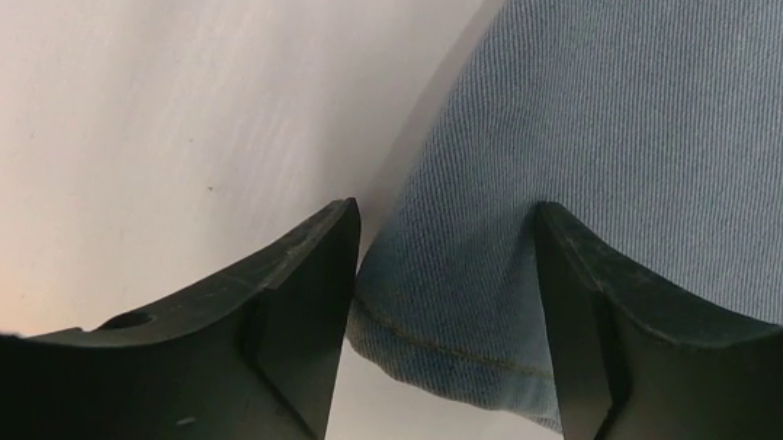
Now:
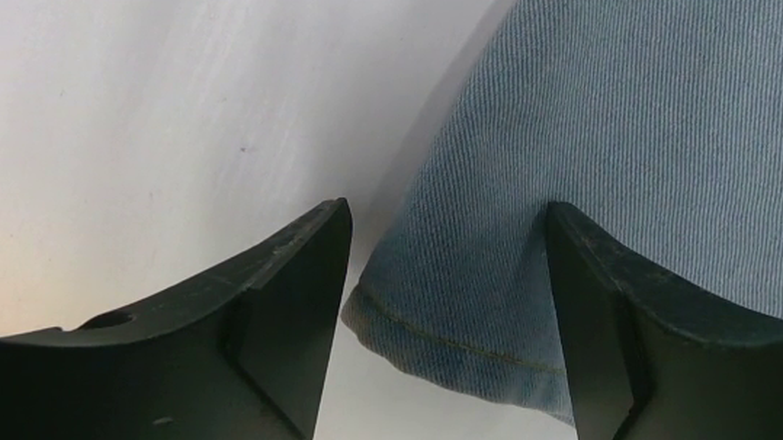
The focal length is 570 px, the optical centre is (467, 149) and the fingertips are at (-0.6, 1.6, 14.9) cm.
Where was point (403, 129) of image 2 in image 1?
[392, 134]
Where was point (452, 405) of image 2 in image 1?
[442, 412]
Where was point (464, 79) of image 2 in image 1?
[452, 82]
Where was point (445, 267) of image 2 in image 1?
[433, 272]
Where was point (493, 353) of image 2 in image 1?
[486, 359]
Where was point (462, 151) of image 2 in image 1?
[450, 155]
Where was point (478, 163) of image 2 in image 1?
[466, 166]
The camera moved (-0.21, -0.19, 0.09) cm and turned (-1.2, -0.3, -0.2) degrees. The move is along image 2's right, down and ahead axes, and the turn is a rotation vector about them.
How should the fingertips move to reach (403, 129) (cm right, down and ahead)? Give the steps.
In image 1: (392, 134)
Lens distortion: small
Corrected for the turn = (392, 134) rotated by (1.2, 0.3, 0.2) degrees = (395, 122)
Disparity in x = 395 − 403 = -8 px, too small to triangulate
Depth by eye ≈ 14.2 cm
Right of the camera = (x − centre x) × depth / focal length = (403 − 467) × 14.2 / 570 = -1.6 cm
Down from the camera = (y − centre y) × depth / focal length = (129 − 149) × 14.2 / 570 = -0.5 cm
Offset = (right, down, depth) − fingertips = (-1.6, -0.5, 14.2) − (-0.6, 1.6, 14.9) = (-1.0, -2.1, -0.7) cm
Between the fingers? no
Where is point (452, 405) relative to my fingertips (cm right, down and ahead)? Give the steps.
In image 1: (442, 412)
Lens distortion: small
Corrected for the turn = (442, 412) rotated by (1.2, 0.3, 0.2) degrees = (444, 398)
Disparity in x = 444 − 452 = -8 px, too small to triangulate
Depth by eye ≈ 16.4 cm
Right of the camera = (x − centre x) × depth / focal length = (452 − 467) × 16.4 / 570 = -0.4 cm
Down from the camera = (y − centre y) × depth / focal length = (405 − 149) × 16.4 / 570 = 7.4 cm
Offset = (right, down, depth) − fingertips = (-0.4, 7.4, 16.4) − (-0.6, 1.6, 14.9) = (0.2, 5.8, 1.5) cm
Between the fingers? no
